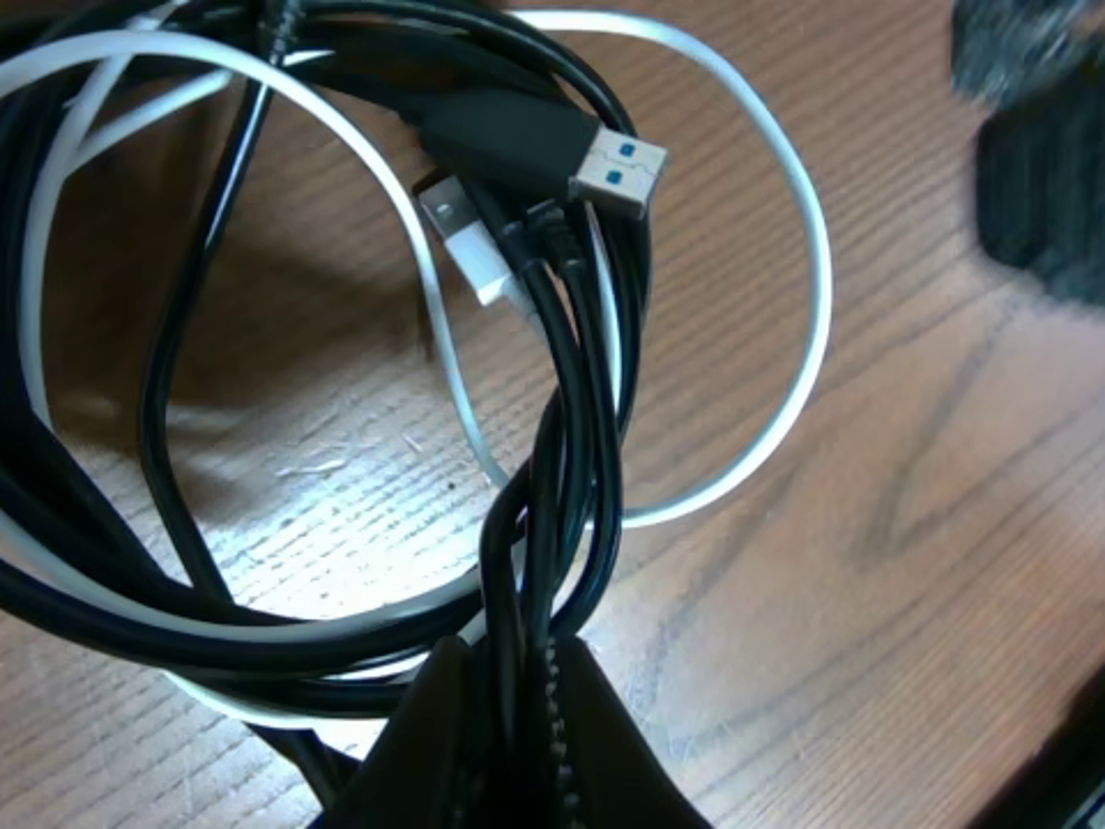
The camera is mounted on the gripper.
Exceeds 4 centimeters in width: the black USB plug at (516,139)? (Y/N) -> N
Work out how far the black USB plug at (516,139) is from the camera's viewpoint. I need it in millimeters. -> Around 119 millimeters.
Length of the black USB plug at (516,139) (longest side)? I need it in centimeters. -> Estimated 4.0 centimeters.
